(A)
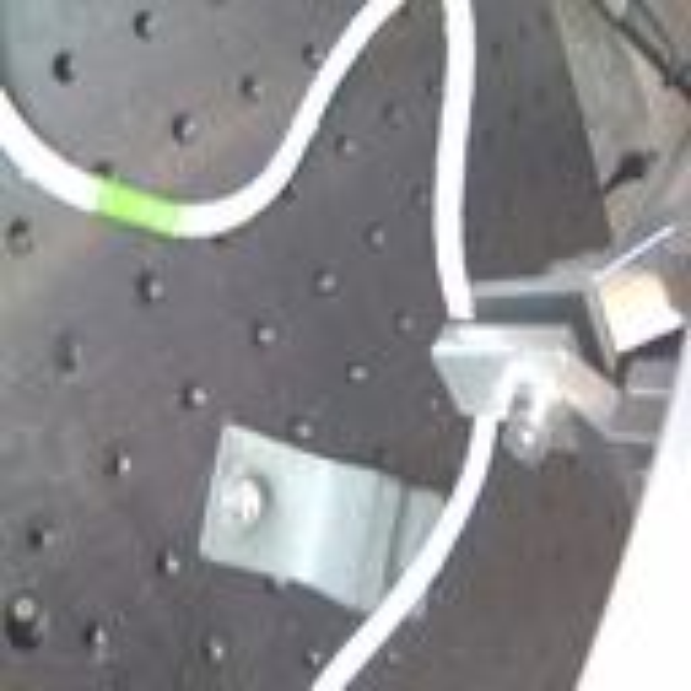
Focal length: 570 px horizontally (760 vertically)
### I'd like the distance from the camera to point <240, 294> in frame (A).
0.155 m

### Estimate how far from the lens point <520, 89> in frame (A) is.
0.236 m

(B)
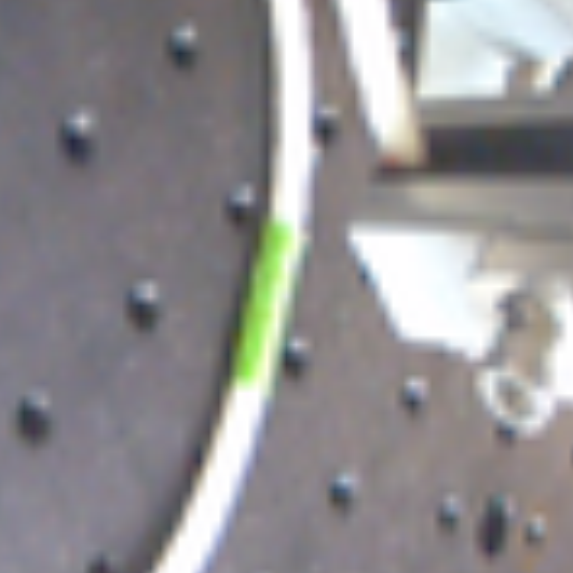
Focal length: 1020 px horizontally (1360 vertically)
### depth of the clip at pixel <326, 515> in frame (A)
0.163 m

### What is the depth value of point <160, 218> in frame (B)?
0.169 m

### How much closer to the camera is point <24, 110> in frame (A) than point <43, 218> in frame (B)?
0.035 m

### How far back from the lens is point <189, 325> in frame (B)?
0.173 m

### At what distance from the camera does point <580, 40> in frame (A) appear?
0.536 m

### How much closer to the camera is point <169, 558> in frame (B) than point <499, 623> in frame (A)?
0.054 m

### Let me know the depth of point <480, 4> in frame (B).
0.208 m

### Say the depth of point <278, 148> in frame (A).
0.163 m

